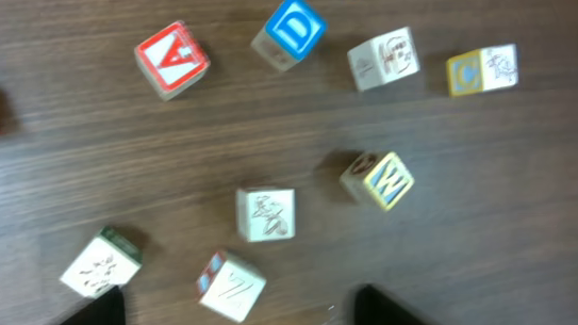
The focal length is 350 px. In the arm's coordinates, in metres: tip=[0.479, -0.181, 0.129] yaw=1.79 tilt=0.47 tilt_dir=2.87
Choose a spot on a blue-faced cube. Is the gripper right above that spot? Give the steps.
Blue-faced cube: pixel (285, 39)
Where the gripper would land: (196, 221)
Gap right in the image: about 0.050 m
Gap up in the image: about 0.112 m
Image right, in the arm's axes = (cos(yaw), sin(yaw)) = (cos(1.79), sin(1.79)) = (-0.217, 0.976)
Image up, in the arm's axes = (-sin(yaw), cos(yaw)) = (-0.976, -0.217)
Move = gap right * image right + gap up * image up = 0.050 * (-0.217, 0.976) + 0.112 * (-0.976, -0.217) = (-0.120, 0.024) m
Goal = tip + move = (0.479, -0.181) + (-0.120, 0.024) = (0.359, -0.157) m
Length of the move = sqrt((-0.120)^2 + 0.024^2) = 0.122 m
Lined up (within 0.02 m)? 0.122 >= 0.02, so no
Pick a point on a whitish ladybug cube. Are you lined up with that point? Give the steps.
Whitish ladybug cube: pixel (172, 60)
Where the gripper would land: (196, 221)
Gap right in the image: about -0.016 m
Gap up in the image: about 0.096 m
Image right, in the arm's axes = (cos(yaw), sin(yaw)) = (cos(1.79), sin(1.79)) = (-0.217, 0.976)
Image up, in the arm's axes = (-sin(yaw), cos(yaw)) = (-0.976, -0.217)
Move = gap right * image right + gap up * image up = -0.016 * (-0.217, 0.976) + 0.096 * (-0.976, -0.217) = (-0.090, -0.036) m
Goal = tip + move = (0.479, -0.181) + (-0.090, -0.036) = (0.389, -0.217) m
Length of the move = sqrt((-0.090)^2 + (-0.036)^2) = 0.097 m
Lined up (within 0.02 m)? 0.097 >= 0.02, so no
